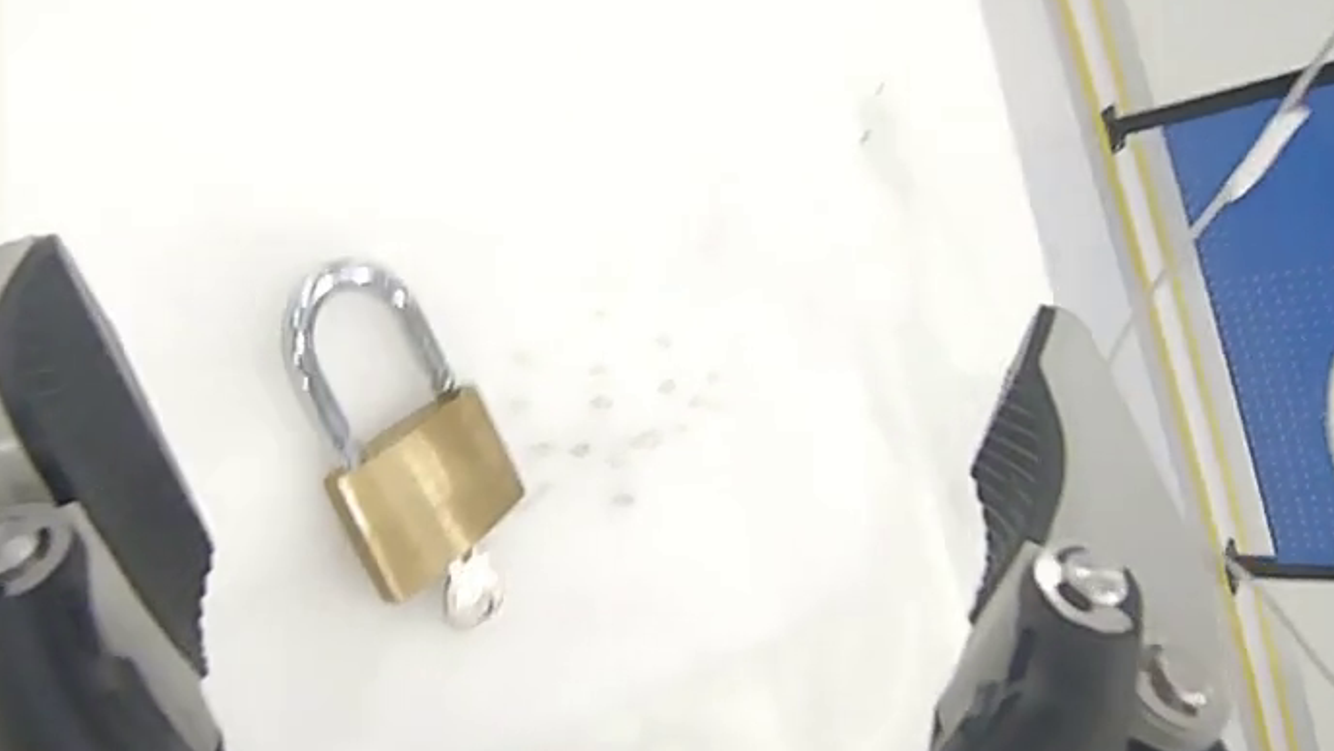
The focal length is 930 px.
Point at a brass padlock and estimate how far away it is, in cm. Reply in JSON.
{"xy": [417, 500], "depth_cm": 21.7}
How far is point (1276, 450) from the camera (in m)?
2.79
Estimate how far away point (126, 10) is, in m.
0.20
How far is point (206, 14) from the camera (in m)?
0.21
